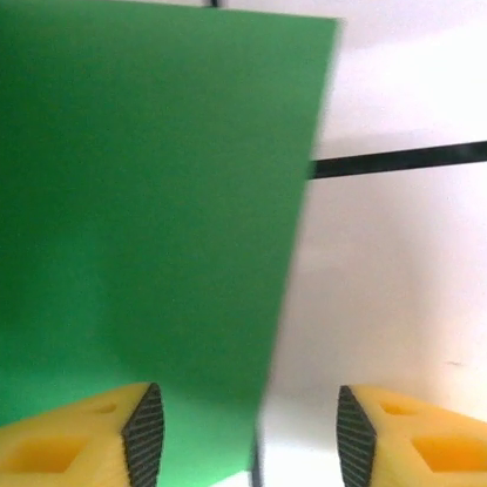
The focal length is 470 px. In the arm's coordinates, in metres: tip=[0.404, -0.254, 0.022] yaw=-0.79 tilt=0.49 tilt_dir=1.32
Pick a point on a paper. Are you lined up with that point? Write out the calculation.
Paper: pixel (105, 210)
Where the gripper would land: (265, 381)
Offset right in the picture ≈ -0.037 m
Offset up in the picture ≈ 0.039 m
Picture right, in the arm's axes = (cos(yaw), sin(yaw)) = (cos(-0.79), sin(-0.79)) = (0.704, -0.710)
Picture up, in the arm's axes = (-sin(yaw), cos(yaw)) = (0.710, 0.704)
Move = offset right × picture right + offset up × picture up = -0.037 × (0.704, -0.710) + 0.039 × (0.710, 0.704) = (0.002, 0.054) m
Goal = tip + move = (0.404, -0.254) + (0.002, 0.054) = (0.406, -0.200) m
Distance to move = √(0.002² + 0.054²) = 0.054 m
Lined up (within 0.02 m)? 0.054 ≥ 0.02, so no
